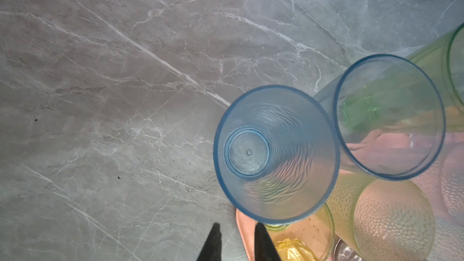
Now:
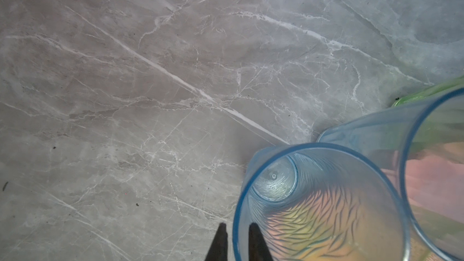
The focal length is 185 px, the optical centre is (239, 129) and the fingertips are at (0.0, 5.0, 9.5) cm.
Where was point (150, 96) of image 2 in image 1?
[139, 77]
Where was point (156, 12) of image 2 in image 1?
[150, 5]
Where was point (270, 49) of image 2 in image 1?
[249, 45]
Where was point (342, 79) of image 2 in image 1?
[307, 75]
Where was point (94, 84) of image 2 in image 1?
[84, 62]
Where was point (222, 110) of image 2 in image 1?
[205, 93]
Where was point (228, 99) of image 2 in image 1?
[211, 85]
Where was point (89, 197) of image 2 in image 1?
[69, 170]
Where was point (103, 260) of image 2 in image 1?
[78, 234]
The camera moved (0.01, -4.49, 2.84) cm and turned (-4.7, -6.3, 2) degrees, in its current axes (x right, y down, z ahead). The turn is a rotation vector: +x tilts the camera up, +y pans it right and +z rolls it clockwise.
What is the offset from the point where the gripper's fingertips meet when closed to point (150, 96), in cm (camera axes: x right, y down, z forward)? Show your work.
In image 1: (139, 77)
Lens distortion: small
Without the rotation = (139, 77) rotated by (4.7, 6.3, -2) degrees = (160, 67)
Disparity in y = 67 - 96 = -29 px
Pixels from centre = 67 - 129 = -62 px
Depth = (focal length · move down - pixels from centre · move ahead) / disparity = (185 · (-4.49) - (-62) · 2.84) / (-29) = (-830.65 - (-176.08)) / (-29) = -654.57 / (-29) = 22.6 cm
Right of the camera ≈ -10.9 cm
Down from the camera ≈ -3.8 cm
From the fingertips = (right, down, depth) - fingertips = (-10.9, -3.8, 22.6) - (0.0, 5.0, 9.5) = (-10.9, -8.8, 13.1) cm
Is that point where the fingertips would close? no
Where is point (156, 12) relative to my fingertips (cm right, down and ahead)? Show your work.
In image 1: (150, 5)
Lens distortion: small, but non-square pixels can throw off triangulation
Estimated depth ≈ 23.6 cm
Right of the camera ≈ -10.6 cm
Down from the camera ≈ -14.0 cm
From the fingertips = (right, down, depth) - fingertips = (-10.6, -14.0, 23.6) - (0.0, 5.0, 9.5) = (-10.6, -19.0, 14.1) cm
Is that point where the fingertips would close? no
